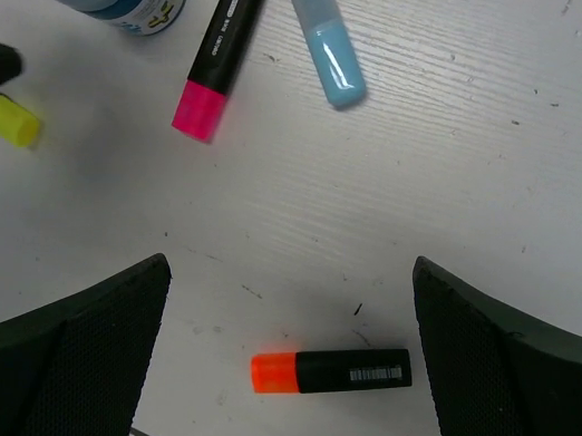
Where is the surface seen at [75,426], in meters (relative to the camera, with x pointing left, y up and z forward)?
(0.045, -0.044, 0.093)

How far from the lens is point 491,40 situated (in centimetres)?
23.8

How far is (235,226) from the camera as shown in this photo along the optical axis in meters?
0.30

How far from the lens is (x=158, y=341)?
326mm

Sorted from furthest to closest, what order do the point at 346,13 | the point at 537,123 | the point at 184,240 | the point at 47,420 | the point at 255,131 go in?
the point at 184,240
the point at 255,131
the point at 346,13
the point at 537,123
the point at 47,420

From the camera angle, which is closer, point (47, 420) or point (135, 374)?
point (47, 420)

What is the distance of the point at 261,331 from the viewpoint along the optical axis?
30.2 cm

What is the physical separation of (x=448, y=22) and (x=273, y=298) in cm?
20.1

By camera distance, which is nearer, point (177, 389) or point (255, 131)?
point (255, 131)

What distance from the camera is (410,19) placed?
248mm

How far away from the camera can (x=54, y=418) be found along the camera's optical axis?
8.5cm

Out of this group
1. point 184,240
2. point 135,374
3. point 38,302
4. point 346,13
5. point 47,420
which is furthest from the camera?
point 38,302

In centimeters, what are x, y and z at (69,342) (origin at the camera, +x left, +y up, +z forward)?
(4.5, -2.5, 9.0)

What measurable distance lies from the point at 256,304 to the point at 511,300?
0.16 m

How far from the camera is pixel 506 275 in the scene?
0.25m

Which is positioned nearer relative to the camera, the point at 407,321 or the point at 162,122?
the point at 407,321

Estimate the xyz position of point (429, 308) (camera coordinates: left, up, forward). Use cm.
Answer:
(-4.1, -2.7, 12.7)

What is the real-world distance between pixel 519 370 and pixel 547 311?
0.693 feet

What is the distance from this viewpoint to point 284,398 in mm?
305

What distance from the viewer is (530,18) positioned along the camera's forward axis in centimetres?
23.1

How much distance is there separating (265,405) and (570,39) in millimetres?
296

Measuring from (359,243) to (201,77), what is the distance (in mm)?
143

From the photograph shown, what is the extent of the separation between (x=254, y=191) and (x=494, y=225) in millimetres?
150
